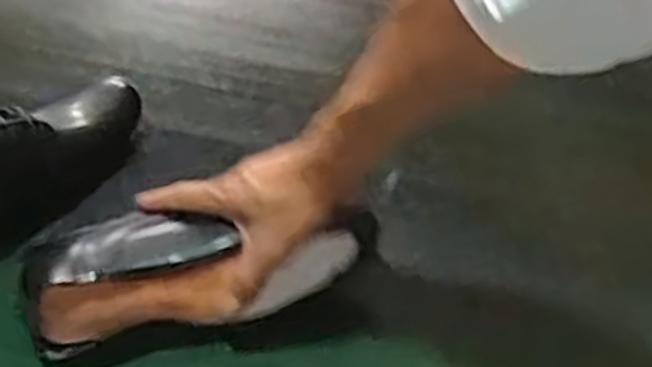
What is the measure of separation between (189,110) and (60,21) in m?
0.200

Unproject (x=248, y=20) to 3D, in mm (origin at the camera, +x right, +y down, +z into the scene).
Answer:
(-81, -170, 988)

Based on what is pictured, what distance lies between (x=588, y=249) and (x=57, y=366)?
42.8 cm

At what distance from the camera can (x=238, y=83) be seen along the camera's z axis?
916mm

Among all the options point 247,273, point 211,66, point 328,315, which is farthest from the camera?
point 211,66

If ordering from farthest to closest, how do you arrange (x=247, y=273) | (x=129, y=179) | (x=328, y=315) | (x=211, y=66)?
(x=211, y=66) > (x=129, y=179) > (x=328, y=315) > (x=247, y=273)

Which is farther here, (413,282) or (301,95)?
(301,95)

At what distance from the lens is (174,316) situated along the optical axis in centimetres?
69.9

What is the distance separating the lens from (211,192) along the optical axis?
2.318 ft

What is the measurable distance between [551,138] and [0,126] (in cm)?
45.5

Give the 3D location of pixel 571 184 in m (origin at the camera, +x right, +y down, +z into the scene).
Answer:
(0.205, 0.001, 0.812)

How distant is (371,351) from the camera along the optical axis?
0.737 metres

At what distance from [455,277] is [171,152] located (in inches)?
10.85

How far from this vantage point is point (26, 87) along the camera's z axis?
927mm

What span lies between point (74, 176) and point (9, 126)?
7.6 centimetres

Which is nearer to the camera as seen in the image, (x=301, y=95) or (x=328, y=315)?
(x=328, y=315)

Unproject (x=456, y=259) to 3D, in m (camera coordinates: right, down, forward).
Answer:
(0.106, 0.062, 0.786)

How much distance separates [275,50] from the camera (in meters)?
0.956

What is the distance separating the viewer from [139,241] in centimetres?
70.4

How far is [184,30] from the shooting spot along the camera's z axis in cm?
96.4

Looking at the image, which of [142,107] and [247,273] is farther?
[142,107]

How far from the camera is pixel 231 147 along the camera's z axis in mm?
866

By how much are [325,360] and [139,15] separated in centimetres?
44.0
